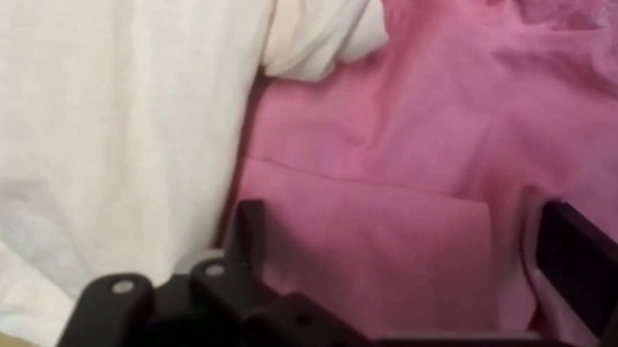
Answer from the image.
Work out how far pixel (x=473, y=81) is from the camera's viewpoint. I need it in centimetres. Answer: 15.5 centimetres.
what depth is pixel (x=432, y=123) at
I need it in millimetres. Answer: 155 millimetres.
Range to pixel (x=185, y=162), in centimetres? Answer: 14.8 centimetres.
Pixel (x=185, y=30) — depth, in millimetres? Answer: 143 millimetres.
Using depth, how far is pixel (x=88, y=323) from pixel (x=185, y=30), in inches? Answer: 3.2 inches.
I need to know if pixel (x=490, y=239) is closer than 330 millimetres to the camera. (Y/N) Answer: Y.
